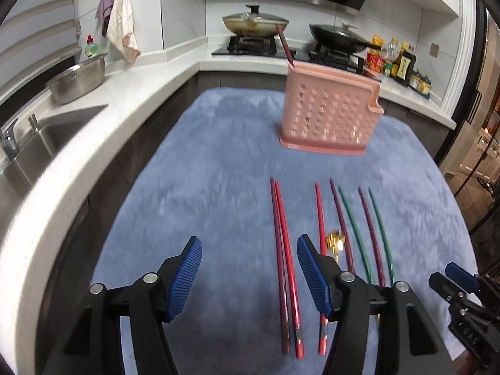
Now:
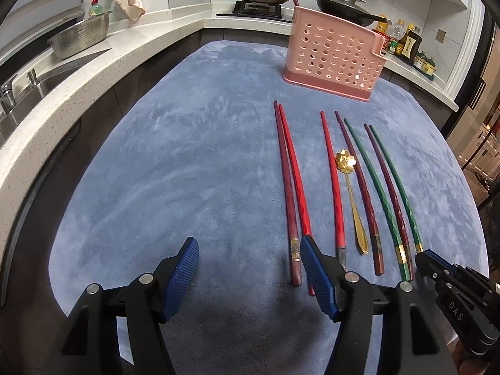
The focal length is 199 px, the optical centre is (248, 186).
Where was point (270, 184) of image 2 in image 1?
[266, 273]
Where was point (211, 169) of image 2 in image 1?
[215, 261]
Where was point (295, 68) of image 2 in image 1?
[291, 132]
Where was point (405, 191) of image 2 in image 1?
[392, 256]
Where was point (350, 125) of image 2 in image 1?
[344, 193]
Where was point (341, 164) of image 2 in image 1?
[331, 246]
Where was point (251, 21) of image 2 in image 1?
[246, 61]
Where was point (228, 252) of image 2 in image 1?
[234, 331]
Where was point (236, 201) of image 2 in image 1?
[238, 290]
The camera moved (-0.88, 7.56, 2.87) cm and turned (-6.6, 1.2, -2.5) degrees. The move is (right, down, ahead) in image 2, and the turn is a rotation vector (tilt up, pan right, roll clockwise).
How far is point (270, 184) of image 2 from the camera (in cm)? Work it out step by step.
Same point in image 1: (266, 273)
Lens distortion: too large to triangulate
Estimated depth ≈ 18.8 cm
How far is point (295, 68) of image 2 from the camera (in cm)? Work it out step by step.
Same point in image 1: (291, 132)
Lens distortion: too large to triangulate
Estimated depth ≈ 29.2 cm
